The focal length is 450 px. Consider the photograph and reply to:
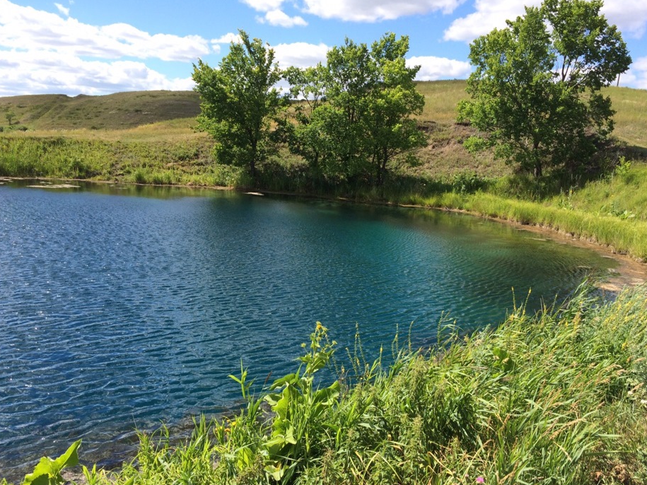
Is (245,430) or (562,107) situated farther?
(562,107)

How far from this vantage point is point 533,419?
514 cm

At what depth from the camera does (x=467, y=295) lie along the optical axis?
1438 centimetres

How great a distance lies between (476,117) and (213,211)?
64.4 ft

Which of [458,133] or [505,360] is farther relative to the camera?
[458,133]

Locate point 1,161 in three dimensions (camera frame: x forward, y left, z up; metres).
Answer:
(43.07, 30.90, 7.77)

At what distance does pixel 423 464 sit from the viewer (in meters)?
4.82

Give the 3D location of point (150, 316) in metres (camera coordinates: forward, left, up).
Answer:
(11.39, 4.38, -1.87)

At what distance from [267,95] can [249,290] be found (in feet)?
97.1

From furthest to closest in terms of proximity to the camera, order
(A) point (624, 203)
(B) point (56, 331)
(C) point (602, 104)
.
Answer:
1. (C) point (602, 104)
2. (A) point (624, 203)
3. (B) point (56, 331)

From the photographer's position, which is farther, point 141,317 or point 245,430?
point 141,317

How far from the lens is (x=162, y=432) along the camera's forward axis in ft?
22.2

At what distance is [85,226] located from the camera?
2223 cm

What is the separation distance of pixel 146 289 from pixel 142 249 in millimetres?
5251

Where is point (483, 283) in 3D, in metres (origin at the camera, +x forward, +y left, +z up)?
(15.88, -5.58, -1.42)

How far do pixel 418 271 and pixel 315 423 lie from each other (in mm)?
12623

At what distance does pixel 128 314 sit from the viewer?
37.5 ft

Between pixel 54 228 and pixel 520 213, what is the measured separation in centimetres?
2673

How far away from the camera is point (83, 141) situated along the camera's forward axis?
4991 centimetres

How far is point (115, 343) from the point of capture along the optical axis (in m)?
9.79

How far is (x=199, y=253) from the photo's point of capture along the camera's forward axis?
718 inches

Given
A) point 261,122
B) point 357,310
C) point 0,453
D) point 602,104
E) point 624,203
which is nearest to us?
point 0,453

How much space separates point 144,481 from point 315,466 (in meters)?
1.84
